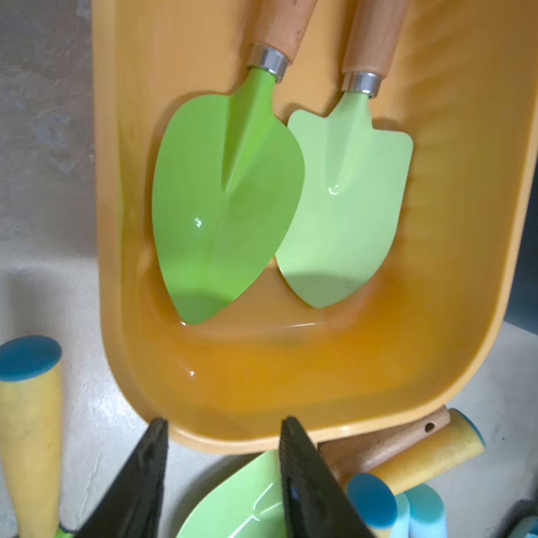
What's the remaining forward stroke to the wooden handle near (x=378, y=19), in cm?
The wooden handle near (x=378, y=19) is 10.5 centimeters ahead.

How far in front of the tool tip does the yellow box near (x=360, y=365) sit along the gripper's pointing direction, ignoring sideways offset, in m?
0.051 meters along the approach axis.

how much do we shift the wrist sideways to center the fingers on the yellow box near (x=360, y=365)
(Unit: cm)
Something like 6.3 centimeters to the right.

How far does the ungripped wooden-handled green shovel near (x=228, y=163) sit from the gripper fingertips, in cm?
roughly 10.0 centimeters

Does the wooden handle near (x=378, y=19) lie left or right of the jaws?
Right, I think.

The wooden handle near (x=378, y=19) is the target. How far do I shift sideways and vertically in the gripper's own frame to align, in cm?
The sideways and vertical offset from the gripper's axis to the wooden handle near (x=378, y=19) is 6.5 centimeters to the right and 11.9 centimeters up.

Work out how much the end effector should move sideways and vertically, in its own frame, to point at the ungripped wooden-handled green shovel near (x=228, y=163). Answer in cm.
The gripper should go 0.2 centimeters to the left and 6.4 centimeters up.

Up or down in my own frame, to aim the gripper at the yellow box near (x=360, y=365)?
In gripper coordinates, pointing straight at the yellow box near (x=360, y=365) requires the gripper to move down.

